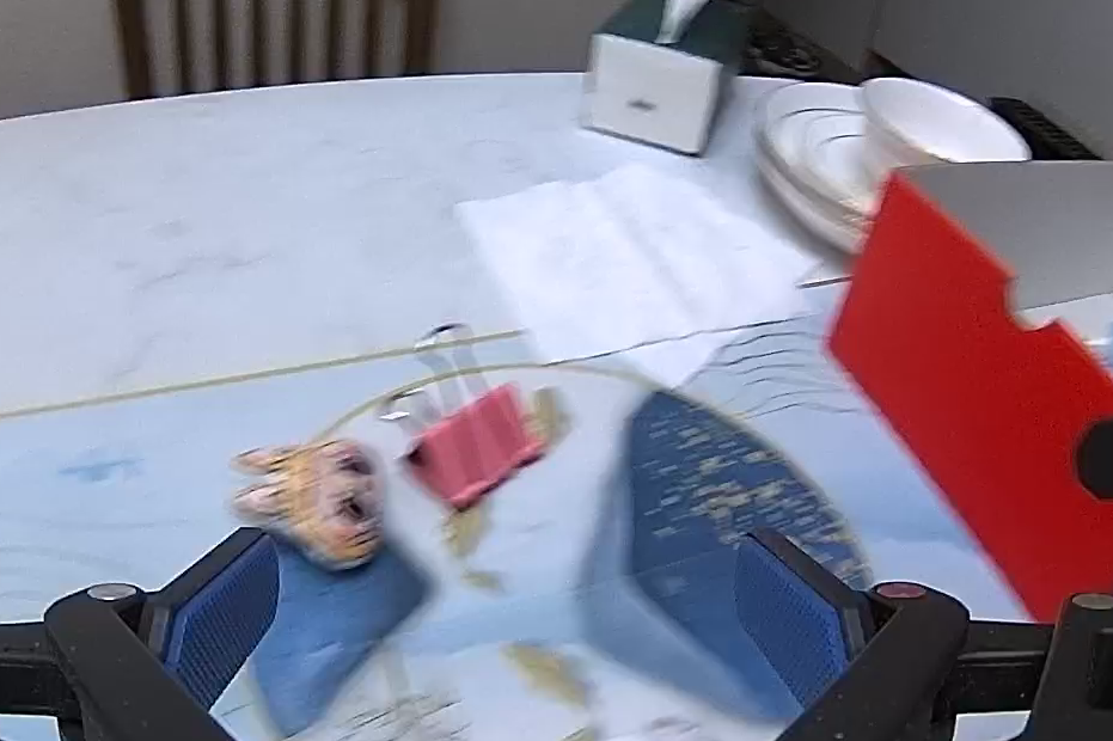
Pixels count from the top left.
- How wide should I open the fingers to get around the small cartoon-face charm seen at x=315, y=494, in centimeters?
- It's about 5.2 centimeters across.
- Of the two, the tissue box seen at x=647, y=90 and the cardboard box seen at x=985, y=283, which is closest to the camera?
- It looks like the cardboard box is nearer.
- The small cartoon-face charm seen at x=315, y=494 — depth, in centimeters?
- About 31.7 centimeters.
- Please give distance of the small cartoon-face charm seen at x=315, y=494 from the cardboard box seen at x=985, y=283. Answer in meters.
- Roughly 0.285 meters in a straight line.
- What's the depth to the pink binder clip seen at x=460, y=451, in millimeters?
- It's 354 millimeters away.
